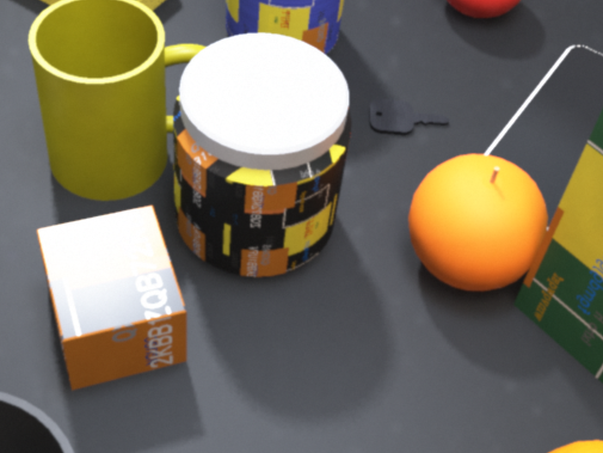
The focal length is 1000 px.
1. Where along the depth axis is the mug at (106, 115), counting from the camera?
About 50.5 cm from the camera.
2. Please report the distance between the lens and the box at (114, 297).
Looks like 46.4 cm.
3. Along the viewing direction, how far away is the spot at pixel (93, 122)?
I'd estimate 50.7 cm.
4. Distance of the key at (399, 117) from the lens?
61.2 cm, roughly.
5. From the camera, how far is the spot at pixel (272, 379)?
49.8 cm from the camera.
